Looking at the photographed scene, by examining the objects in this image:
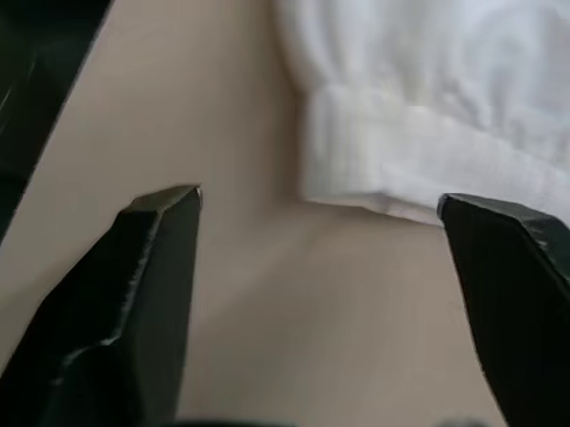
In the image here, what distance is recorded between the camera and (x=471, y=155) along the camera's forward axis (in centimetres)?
13.0

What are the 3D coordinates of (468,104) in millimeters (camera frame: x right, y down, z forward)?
(45, -27, 129)

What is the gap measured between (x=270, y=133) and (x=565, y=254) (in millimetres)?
79

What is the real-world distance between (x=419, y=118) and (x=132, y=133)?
0.225 ft

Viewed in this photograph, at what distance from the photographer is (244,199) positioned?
13.2cm

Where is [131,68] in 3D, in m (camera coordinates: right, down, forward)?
(-0.036, -0.034, 0.125)

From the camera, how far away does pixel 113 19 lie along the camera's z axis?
0.407ft

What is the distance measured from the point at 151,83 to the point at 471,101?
7.8cm

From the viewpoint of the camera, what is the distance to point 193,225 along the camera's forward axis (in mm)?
104

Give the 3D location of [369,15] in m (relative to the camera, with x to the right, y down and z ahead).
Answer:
(0.020, -0.048, 0.126)

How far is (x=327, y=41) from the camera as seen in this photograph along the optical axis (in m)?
0.124

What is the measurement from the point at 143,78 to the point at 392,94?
0.060 meters

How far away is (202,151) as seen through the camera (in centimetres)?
13.0

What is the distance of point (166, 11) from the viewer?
0.127 metres

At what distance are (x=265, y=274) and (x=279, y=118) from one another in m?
0.038

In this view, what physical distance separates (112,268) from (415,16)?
97 mm

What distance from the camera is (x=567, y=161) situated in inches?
5.40

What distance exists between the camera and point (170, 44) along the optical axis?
0.416 feet
